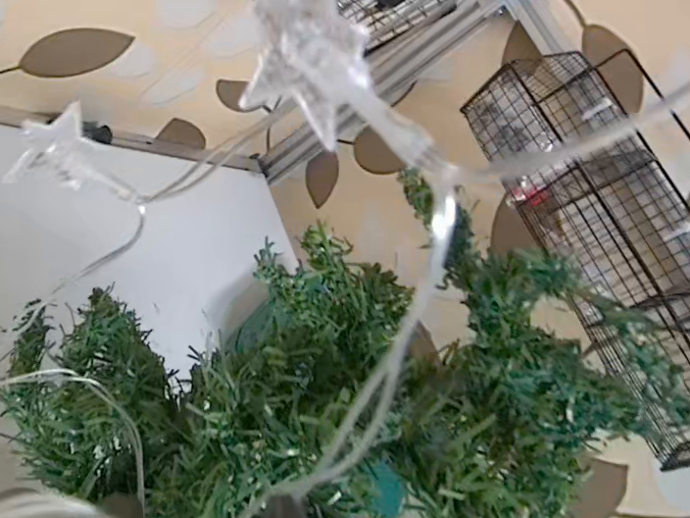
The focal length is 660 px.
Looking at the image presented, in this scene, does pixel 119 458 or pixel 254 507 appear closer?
pixel 254 507

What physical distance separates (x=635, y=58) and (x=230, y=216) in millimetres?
487

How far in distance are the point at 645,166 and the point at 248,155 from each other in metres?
0.48

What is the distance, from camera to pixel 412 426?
0.799 ft

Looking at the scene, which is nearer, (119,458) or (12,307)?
(119,458)

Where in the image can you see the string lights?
[310, 45]

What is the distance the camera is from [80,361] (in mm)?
311

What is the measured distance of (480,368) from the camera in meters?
0.26

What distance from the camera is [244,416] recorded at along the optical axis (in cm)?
27.4

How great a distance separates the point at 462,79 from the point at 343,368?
0.69m

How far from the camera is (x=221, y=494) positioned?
0.892 feet

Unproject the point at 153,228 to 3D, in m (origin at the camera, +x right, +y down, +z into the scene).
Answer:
(-0.216, -0.032, 0.710)

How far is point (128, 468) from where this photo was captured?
1.059 ft

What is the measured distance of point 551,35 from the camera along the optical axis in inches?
31.94

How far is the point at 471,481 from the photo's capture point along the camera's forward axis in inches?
9.31

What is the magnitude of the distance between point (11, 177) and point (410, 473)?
0.47 meters

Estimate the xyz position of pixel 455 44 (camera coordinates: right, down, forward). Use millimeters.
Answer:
(137, -264, 877)

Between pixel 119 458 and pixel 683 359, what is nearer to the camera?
pixel 119 458
